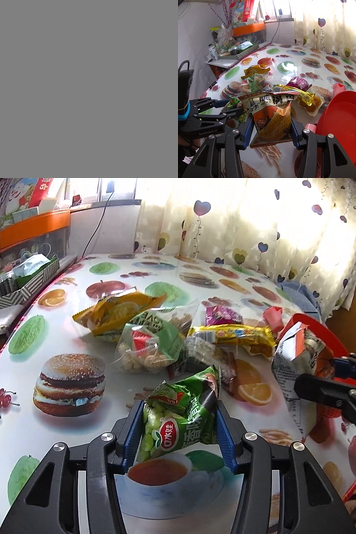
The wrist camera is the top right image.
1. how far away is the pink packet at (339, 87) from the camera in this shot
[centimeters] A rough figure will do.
I'd estimate 18 cm.
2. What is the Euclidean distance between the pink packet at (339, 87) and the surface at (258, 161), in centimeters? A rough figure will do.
Just about 28 cm.
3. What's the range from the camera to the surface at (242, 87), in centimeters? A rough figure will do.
It's about 23 cm away.
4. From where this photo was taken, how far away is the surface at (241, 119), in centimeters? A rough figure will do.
Somewhere near 18 cm.
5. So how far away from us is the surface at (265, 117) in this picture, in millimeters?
Estimated at 95 mm.
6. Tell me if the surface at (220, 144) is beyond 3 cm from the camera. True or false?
true
